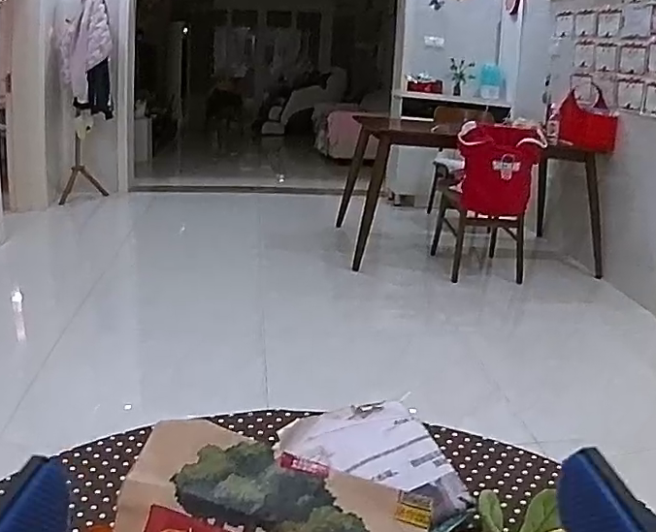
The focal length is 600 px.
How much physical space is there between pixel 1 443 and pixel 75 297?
1.115m

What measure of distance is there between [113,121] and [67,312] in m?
2.400

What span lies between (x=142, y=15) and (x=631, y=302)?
427.2cm

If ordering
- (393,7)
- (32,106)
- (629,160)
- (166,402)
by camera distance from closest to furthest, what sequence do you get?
(166,402) → (629,160) → (32,106) → (393,7)

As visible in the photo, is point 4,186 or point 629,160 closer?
point 629,160

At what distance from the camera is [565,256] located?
3660 mm

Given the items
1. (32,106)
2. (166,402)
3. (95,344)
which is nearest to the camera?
(166,402)

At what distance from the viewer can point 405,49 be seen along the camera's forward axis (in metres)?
4.562

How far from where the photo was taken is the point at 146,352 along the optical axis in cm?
211.3

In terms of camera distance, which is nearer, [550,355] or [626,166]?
[550,355]

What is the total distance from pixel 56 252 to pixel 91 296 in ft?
2.523

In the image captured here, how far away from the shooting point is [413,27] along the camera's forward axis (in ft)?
14.803

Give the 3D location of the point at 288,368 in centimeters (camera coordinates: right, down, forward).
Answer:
(-13.7, 36.0, 207.9)

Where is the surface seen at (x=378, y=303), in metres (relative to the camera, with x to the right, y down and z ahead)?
(0.230, 0.170, 2.699)

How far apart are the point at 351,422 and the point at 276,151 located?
17.802ft

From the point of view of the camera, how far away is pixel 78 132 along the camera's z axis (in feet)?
13.845

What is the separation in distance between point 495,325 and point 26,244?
8.612ft

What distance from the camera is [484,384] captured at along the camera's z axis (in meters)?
2.038

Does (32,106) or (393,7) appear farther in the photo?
(393,7)

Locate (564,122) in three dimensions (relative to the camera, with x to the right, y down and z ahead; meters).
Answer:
(1.381, -0.847, 3.245)

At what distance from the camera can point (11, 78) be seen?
3.635 meters

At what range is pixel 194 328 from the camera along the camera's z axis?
234.3 cm

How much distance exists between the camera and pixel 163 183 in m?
4.756
